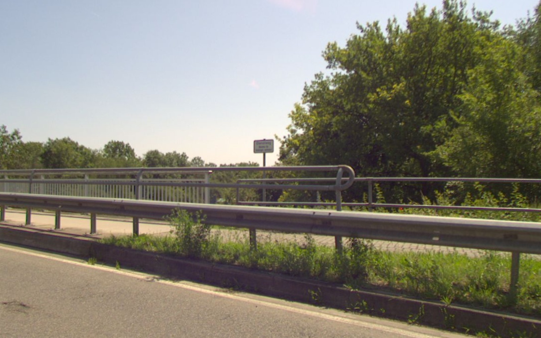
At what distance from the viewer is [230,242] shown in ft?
25.9

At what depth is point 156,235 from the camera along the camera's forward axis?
9377 mm

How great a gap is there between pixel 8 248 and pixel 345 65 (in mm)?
18755

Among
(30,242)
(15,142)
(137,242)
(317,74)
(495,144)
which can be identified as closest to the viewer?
(137,242)

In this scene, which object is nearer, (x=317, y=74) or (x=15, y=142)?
(x=317, y=74)

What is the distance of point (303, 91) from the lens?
28.8 meters

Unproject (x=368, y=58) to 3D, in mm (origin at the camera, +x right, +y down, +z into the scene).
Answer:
(4699, -5232, 24943)

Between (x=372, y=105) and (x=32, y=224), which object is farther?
(x=372, y=105)

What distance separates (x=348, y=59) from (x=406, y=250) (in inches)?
685

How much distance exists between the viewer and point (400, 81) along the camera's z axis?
25.1m

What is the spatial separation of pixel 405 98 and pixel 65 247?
679 inches

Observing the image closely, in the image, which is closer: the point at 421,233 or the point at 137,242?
the point at 421,233

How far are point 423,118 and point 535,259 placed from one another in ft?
61.8

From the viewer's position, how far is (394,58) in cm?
2311

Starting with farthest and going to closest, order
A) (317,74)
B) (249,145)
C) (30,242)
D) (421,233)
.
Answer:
(317,74), (249,145), (30,242), (421,233)

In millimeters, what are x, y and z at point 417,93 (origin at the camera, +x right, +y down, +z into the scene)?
(7038, -3553, 25004)

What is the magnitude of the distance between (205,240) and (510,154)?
11.6 metres

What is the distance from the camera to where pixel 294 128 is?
78.5 feet

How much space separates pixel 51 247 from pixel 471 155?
12674 millimetres

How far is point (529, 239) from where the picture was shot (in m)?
5.06

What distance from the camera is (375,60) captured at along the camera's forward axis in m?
25.2

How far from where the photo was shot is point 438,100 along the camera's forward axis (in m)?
24.4

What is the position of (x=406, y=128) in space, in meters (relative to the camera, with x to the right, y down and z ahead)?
(5.60, -1.66, 21.44)
